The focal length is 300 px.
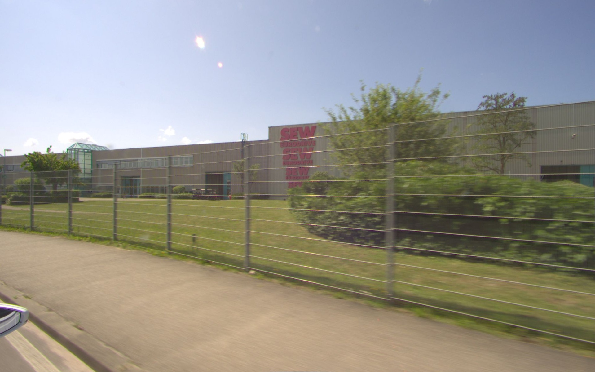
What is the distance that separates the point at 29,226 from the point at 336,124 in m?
11.6

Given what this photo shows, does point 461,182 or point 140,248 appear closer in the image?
point 461,182

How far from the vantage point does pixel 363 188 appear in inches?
273

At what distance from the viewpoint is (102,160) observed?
68.2 meters

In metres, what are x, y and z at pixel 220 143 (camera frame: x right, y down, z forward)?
(-14.46, -8.67, 56.67)

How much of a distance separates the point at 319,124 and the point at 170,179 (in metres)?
6.59

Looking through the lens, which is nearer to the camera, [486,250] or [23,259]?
[486,250]

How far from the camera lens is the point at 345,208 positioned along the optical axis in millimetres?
6442

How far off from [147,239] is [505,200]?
8.06 meters

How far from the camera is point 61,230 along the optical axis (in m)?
10.1

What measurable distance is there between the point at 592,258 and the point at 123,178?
369 inches

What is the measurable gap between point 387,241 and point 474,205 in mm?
1598

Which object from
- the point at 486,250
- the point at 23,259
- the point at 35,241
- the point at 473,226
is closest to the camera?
the point at 486,250

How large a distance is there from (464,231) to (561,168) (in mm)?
52408

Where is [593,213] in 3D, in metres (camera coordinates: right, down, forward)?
(4.33, 0.31, 4.46)

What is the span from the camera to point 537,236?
15.1ft

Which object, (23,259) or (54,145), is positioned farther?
(54,145)

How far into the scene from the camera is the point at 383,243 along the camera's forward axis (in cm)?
600

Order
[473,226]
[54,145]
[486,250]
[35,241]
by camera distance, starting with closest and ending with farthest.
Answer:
[486,250], [473,226], [35,241], [54,145]

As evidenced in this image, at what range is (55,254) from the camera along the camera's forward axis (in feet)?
22.7

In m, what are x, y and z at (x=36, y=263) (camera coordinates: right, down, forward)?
(-5.24, 1.38, 6.10)

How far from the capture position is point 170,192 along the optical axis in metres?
6.69

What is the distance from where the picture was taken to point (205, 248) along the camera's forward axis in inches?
274
